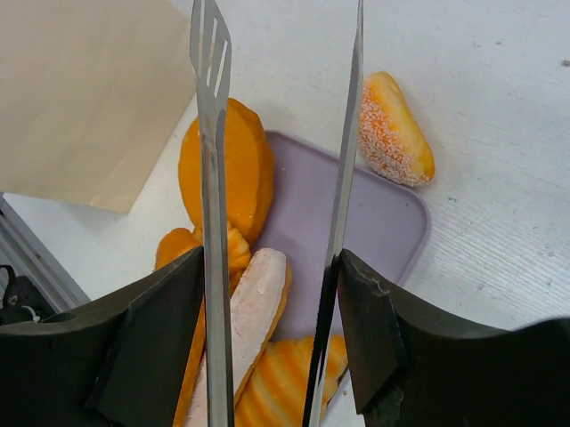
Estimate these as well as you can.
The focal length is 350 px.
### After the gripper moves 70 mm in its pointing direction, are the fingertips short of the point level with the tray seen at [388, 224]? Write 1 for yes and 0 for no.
1

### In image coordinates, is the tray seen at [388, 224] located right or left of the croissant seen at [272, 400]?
Right.

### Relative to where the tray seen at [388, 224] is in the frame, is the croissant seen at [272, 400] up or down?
Down.

